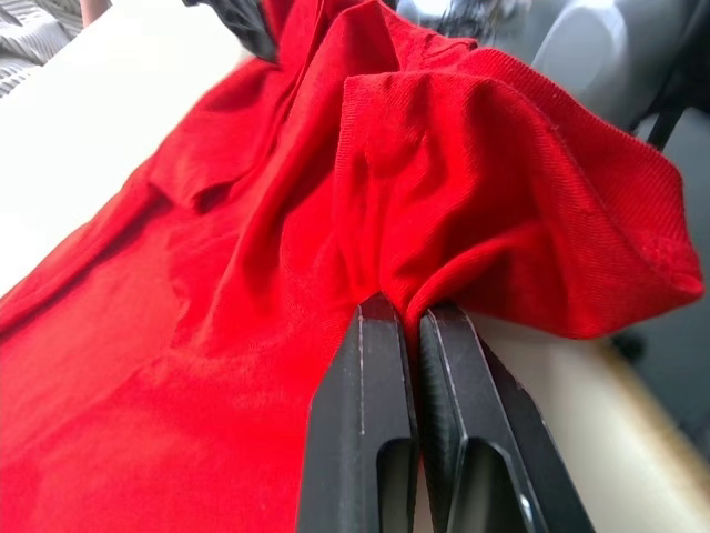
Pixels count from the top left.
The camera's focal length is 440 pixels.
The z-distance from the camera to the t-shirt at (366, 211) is 10 centimeters.
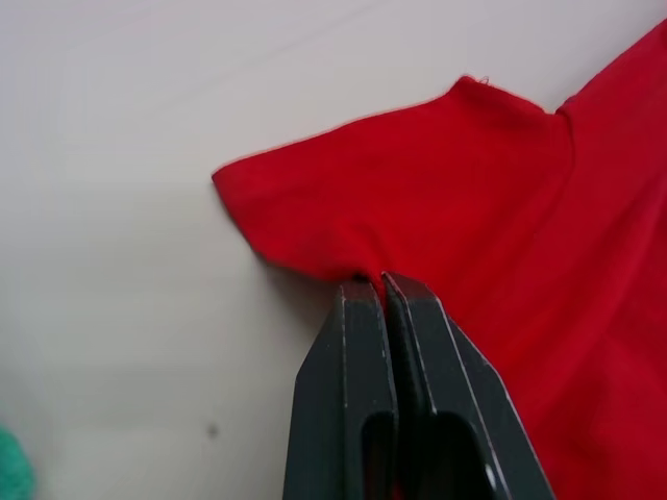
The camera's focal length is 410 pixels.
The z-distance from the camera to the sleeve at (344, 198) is 13 centimeters.
